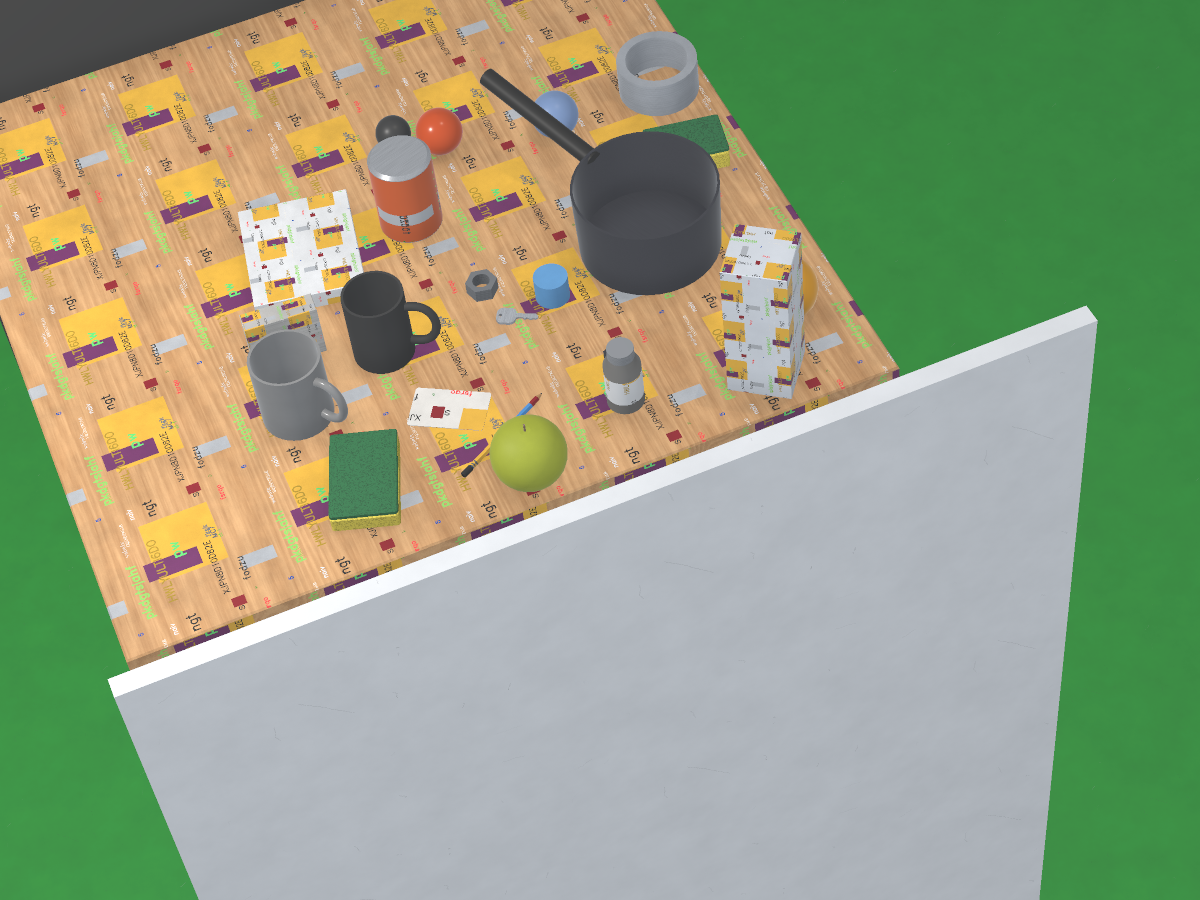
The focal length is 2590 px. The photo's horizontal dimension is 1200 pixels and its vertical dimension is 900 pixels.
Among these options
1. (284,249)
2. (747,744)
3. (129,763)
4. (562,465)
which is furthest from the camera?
(129,763)

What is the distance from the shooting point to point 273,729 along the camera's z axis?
2.249m

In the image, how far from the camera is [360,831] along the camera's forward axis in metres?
2.420

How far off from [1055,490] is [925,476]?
17.3 centimetres

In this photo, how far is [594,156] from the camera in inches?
116.81

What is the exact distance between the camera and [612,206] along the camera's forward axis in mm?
3033

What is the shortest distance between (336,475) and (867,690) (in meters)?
0.621

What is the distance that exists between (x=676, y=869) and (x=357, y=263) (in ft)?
2.605

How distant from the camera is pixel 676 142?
2.974 meters

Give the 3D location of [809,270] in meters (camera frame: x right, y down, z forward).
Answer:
(0.232, -0.199, 2.868)

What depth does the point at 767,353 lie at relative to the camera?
278.3 cm

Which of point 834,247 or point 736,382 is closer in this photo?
point 736,382

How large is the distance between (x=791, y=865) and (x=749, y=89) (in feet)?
6.115

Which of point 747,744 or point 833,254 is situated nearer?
point 747,744

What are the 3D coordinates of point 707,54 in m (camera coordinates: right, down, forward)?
(0.183, -0.672, 4.402)

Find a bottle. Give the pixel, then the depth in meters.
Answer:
(623, 377), 2.793 meters

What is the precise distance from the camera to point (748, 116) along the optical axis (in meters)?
4.301

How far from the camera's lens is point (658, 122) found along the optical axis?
10.234ft
